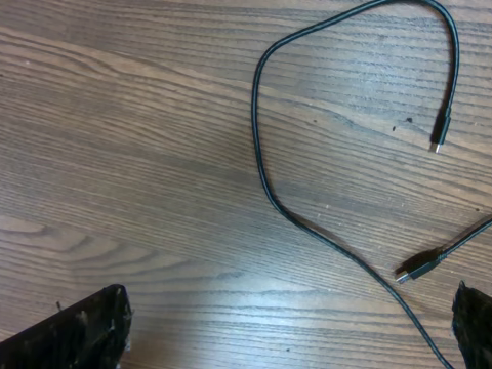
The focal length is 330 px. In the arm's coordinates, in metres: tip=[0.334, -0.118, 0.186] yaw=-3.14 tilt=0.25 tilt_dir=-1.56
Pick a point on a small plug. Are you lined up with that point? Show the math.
Small plug: at (420, 264)
Spot straight below the gripper: (295, 179)
Gap right in the picture ≈ 0.112 m
Gap up in the picture ≈ -0.075 m
Picture right, in the arm's axes = (cos(yaw), sin(yaw)) = (cos(-3.14), sin(-3.14)) = (-1.000, -0.002)
Picture up, in the arm's axes = (-sin(yaw), cos(yaw)) = (0.002, -1.000)
Move = gap right × picture right + gap up × picture up = 0.112 × (-1.000, -0.002) + (-0.075) × (0.002, -1.000) = (-0.112, 0.075) m
New position = tip + move = (0.334, -0.118) + (-0.112, 0.075) = (0.222, -0.043) m
Distance to move = √((-0.112)² + 0.075²) = 0.135 m
Lined up (within 0.02 m)? 0.135 ≥ 0.02, so no
